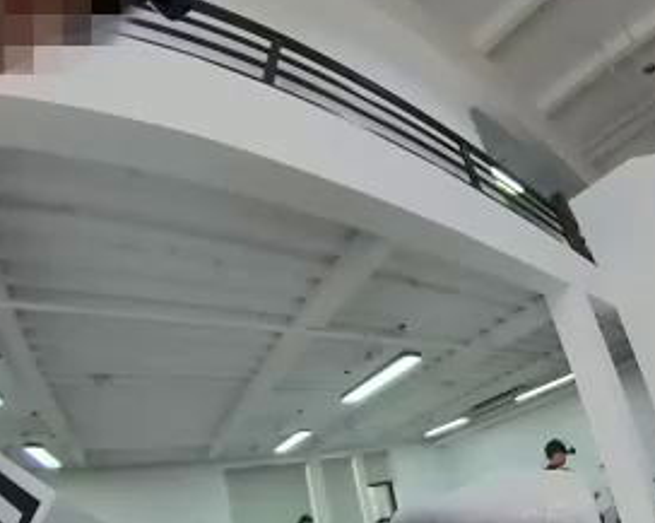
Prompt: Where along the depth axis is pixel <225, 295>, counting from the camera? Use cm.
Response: 248 cm

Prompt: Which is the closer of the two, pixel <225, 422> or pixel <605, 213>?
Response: pixel <605, 213>

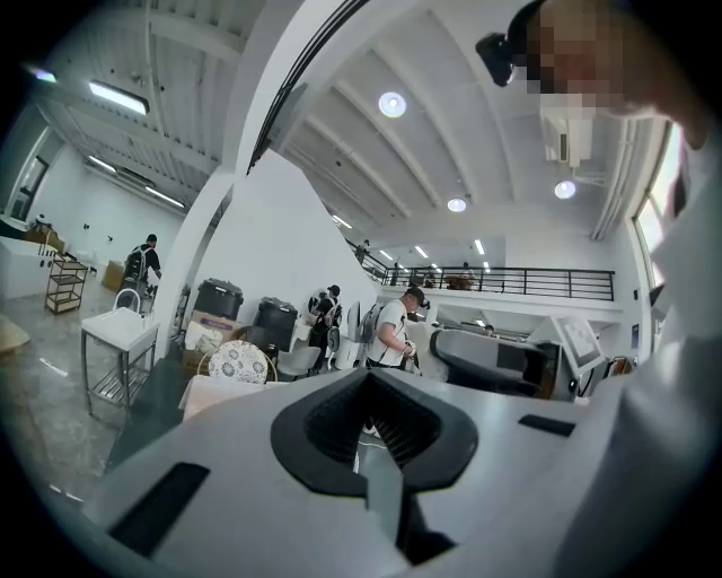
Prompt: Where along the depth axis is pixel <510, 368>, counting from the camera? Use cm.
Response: 10 cm

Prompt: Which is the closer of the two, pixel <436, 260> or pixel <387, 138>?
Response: pixel <387, 138>

